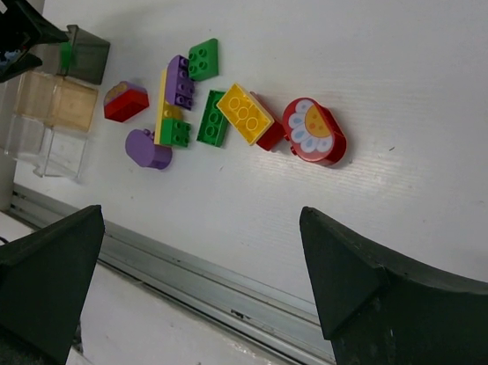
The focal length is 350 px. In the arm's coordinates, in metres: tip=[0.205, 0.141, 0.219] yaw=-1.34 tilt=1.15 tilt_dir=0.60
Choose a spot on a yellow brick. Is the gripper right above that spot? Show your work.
Yellow brick: pixel (246, 114)
Where the gripper would land: (353, 218)
Offset right in the picture ~ -0.085 m
Offset up in the picture ~ 0.102 m
Picture right, in the arm's axes = (cos(yaw), sin(yaw)) = (cos(-1.34), sin(-1.34)) = (0.229, -0.973)
Picture up, in the arm's axes = (-sin(yaw), cos(yaw)) = (0.973, 0.229)
Move = offset right * picture right + offset up * picture up = -0.085 * (0.229, -0.973) + 0.102 * (0.973, 0.229) = (0.080, 0.106) m
Target = tip + move = (0.205, 0.141) + (0.080, 0.106) = (0.285, 0.247) m
Length of the move = sqrt(0.080**2 + 0.106**2) = 0.133 m
Lined up (within 0.02 m)? 0.133 >= 0.02, so no
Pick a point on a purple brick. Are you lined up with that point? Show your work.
Purple brick: pixel (180, 86)
Where the gripper would land: (353, 218)
Offset right in the picture ~ -0.185 m
Offset up in the picture ~ 0.160 m
Picture right, in the arm's axes = (cos(yaw), sin(yaw)) = (cos(-1.34), sin(-1.34)) = (0.229, -0.973)
Picture up, in the arm's axes = (-sin(yaw), cos(yaw)) = (0.973, 0.229)
Move = offset right * picture right + offset up * picture up = -0.185 * (0.229, -0.973) + 0.160 * (0.973, 0.229) = (0.113, 0.217) m
Target = tip + move = (0.205, 0.141) + (0.113, 0.217) = (0.318, 0.358) m
Length of the move = sqrt(0.113**2 + 0.217**2) = 0.245 m
Lined up (within 0.02 m)? 0.245 >= 0.02, so no
